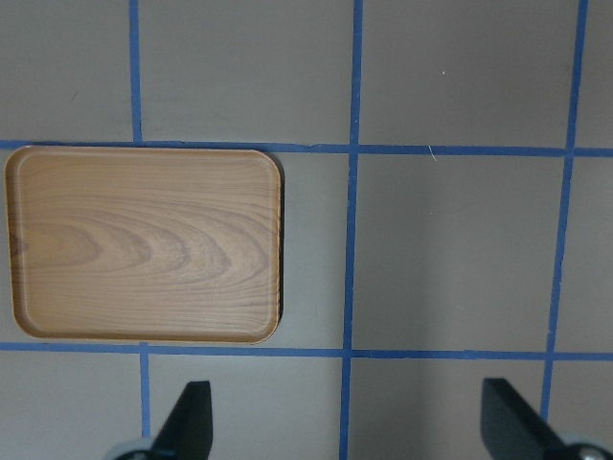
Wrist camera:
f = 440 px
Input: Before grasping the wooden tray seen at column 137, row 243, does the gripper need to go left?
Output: Yep
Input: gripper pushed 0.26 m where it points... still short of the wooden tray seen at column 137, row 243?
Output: Yep
